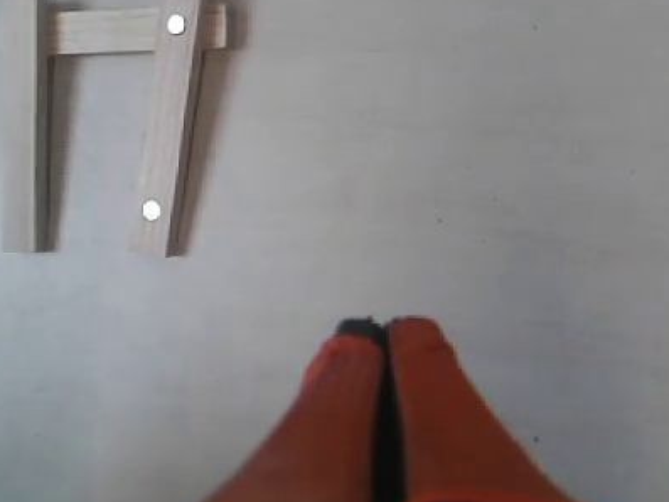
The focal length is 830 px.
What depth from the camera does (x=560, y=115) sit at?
281mm

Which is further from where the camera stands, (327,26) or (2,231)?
(2,231)

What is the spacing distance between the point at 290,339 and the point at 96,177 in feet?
0.354

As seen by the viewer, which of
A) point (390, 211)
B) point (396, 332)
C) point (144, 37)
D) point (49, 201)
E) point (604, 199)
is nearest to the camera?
point (396, 332)

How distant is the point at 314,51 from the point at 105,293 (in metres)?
0.131

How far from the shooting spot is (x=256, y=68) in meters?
0.325

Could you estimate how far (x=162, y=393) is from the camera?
342 mm

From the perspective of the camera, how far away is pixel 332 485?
7.8 cm

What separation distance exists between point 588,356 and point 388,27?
0.452ft

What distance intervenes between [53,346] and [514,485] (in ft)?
1.025

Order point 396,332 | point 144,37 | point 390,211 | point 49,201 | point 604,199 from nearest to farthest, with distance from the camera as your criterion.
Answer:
point 396,332 → point 604,199 → point 390,211 → point 144,37 → point 49,201

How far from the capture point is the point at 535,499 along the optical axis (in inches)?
2.97

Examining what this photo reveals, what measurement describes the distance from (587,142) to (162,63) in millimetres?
168

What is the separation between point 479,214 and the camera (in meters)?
0.293

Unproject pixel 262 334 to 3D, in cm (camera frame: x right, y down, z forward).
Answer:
(-2.7, 3.1, 32.6)

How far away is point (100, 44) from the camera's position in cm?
34.3

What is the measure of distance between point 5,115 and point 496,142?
0.207 metres

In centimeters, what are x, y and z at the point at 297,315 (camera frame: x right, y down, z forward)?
(-1.4, 2.4, 32.0)

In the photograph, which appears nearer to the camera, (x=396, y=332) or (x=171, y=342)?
(x=396, y=332)

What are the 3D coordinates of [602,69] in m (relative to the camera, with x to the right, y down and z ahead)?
(0.092, -0.062, 0.276)

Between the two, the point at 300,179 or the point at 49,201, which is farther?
the point at 49,201

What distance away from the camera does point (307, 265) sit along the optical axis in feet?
1.044

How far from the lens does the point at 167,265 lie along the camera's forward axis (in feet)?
1.117
